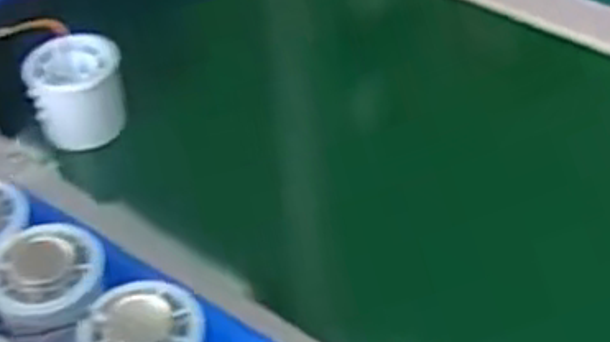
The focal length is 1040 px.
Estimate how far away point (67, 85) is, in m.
0.64
